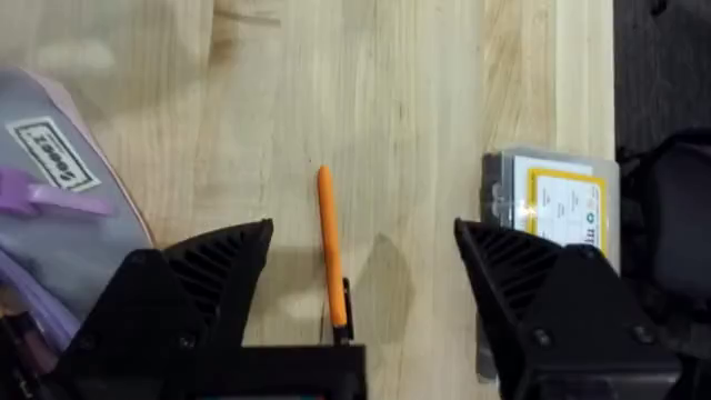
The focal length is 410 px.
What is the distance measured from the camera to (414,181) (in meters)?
0.33

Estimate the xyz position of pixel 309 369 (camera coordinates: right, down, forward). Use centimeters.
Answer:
(-1.2, 4.2, 9.8)

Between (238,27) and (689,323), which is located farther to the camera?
(689,323)

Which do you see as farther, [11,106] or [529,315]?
[11,106]

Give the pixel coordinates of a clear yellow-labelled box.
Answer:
(551, 211)

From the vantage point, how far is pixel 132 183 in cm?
24.7

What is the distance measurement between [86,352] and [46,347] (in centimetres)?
10.7

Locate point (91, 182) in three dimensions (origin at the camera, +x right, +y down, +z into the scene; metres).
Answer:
(-0.131, -0.006, 0.199)

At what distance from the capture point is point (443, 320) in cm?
33.0

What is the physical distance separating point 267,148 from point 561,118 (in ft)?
0.96

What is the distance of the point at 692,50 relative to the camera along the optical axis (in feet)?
6.85

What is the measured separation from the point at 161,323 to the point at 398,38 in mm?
278

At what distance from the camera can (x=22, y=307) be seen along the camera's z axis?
189 millimetres

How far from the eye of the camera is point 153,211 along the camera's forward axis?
250mm

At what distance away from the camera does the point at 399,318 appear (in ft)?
1.03

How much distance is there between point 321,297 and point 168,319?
0.16 meters

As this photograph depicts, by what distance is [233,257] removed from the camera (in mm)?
173

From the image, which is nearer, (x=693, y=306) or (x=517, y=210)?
(x=517, y=210)
